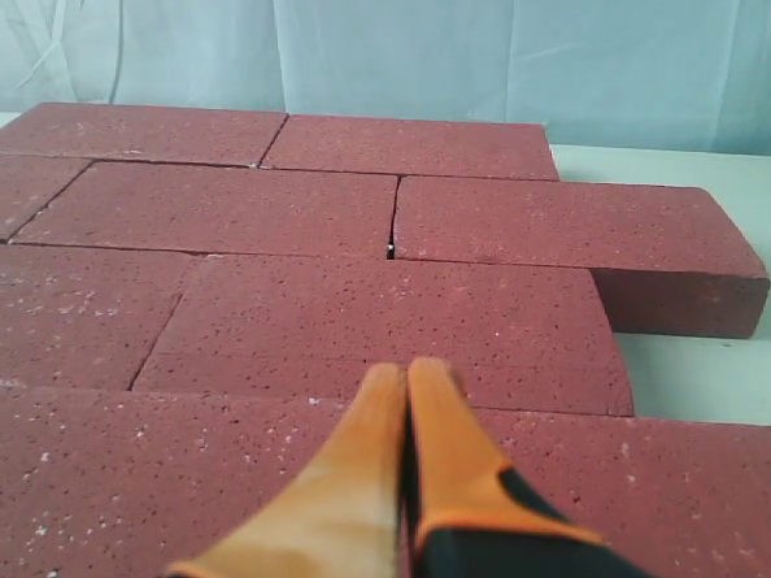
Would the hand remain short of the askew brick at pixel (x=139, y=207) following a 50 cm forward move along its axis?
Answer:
No.
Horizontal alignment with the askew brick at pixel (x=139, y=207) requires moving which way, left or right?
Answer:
Left.
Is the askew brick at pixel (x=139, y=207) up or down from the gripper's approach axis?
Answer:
Down.
